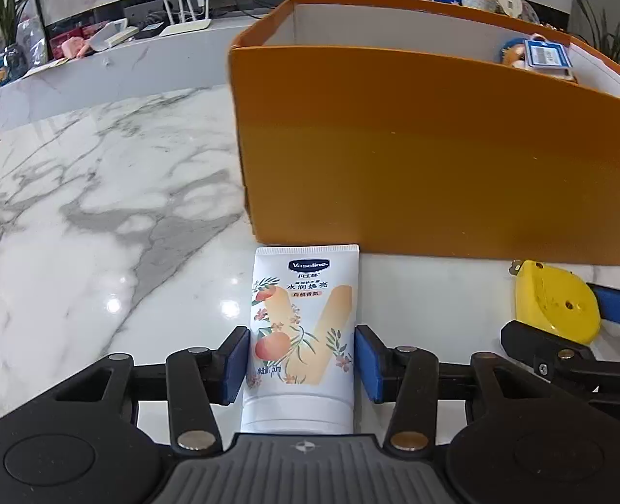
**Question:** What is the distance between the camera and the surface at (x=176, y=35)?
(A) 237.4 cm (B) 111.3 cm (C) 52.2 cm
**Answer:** B

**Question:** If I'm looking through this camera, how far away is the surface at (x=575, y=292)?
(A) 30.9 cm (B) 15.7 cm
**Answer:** B

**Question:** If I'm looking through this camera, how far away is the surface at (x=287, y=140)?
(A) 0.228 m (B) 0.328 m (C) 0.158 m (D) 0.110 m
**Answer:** C

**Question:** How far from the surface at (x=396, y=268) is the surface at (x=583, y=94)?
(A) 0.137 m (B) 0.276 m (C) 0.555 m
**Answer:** A

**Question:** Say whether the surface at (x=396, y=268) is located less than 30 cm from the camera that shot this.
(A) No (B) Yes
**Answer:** B

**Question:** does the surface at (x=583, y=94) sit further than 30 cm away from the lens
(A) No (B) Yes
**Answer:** A

